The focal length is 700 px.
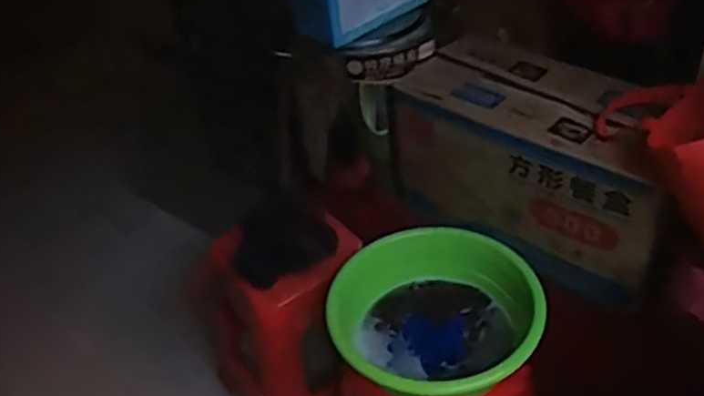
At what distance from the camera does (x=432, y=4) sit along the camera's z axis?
54.41 inches

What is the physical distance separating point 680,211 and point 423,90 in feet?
1.586

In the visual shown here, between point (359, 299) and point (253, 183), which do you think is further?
point (253, 183)

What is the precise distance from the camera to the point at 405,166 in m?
1.340

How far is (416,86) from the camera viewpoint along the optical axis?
1.254m

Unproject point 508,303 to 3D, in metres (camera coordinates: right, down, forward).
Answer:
(0.291, 0.196, 1.277)

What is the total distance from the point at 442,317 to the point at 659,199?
0.456m

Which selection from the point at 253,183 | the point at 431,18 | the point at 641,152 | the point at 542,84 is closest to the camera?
the point at 641,152

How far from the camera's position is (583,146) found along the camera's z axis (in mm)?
1084

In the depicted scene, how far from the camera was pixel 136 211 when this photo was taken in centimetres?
191.8

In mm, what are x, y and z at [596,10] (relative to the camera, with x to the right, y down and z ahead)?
(417, -319, 1186)

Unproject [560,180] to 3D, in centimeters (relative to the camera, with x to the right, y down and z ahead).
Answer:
(33.3, -2.7, 110.1)

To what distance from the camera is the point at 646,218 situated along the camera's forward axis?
102.8 centimetres

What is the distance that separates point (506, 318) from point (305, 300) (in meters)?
0.374

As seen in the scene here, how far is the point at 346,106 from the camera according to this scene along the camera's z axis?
145.0 cm

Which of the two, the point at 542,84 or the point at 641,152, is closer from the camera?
the point at 641,152

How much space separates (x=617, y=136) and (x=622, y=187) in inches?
3.40

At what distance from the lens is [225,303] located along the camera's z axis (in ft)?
5.705

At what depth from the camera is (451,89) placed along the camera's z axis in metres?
1.225

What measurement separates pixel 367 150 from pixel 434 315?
417 millimetres

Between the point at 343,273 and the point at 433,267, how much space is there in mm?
177

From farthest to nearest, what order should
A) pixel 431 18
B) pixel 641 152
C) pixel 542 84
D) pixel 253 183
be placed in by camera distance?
pixel 253 183 > pixel 431 18 > pixel 542 84 > pixel 641 152

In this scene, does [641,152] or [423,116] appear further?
[423,116]
